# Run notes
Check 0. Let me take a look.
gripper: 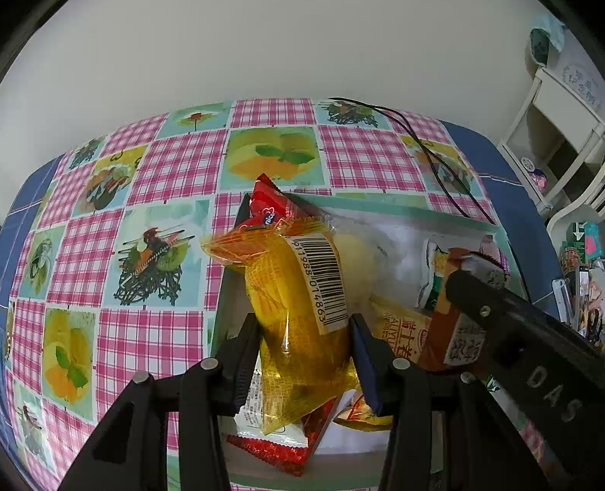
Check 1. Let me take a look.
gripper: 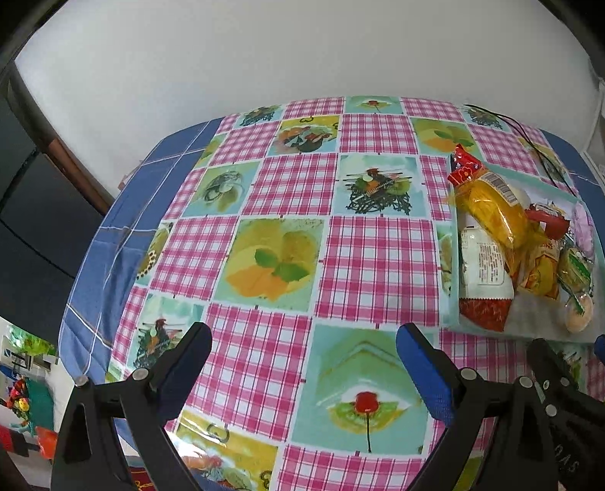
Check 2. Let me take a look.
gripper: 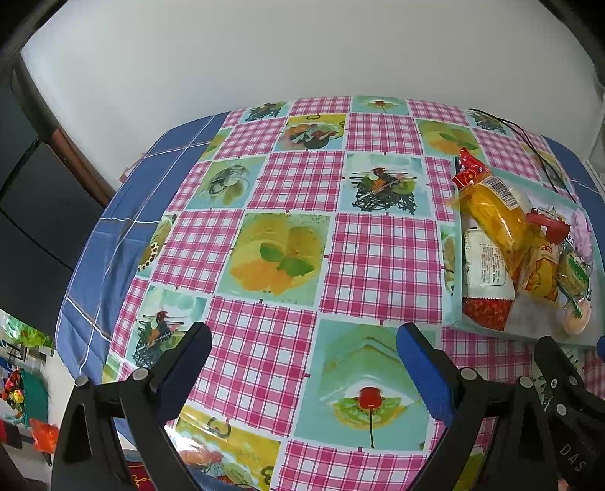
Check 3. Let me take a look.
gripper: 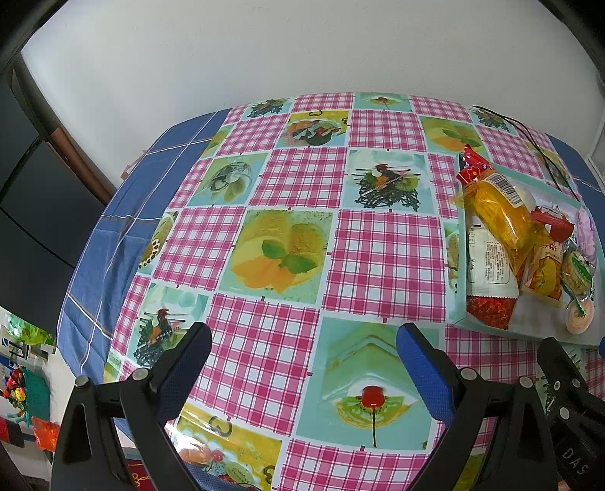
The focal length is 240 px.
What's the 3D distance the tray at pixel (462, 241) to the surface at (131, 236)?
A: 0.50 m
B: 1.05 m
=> A: 0.50 m
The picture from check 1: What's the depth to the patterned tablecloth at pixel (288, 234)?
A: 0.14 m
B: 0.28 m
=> B: 0.28 m
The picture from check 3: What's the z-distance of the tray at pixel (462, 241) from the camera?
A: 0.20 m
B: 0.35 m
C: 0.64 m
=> A: 0.20 m
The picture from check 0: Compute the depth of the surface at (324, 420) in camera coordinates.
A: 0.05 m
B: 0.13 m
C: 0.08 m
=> B: 0.13 m
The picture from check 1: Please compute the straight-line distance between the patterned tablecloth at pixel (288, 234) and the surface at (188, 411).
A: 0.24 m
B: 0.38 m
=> A: 0.24 m
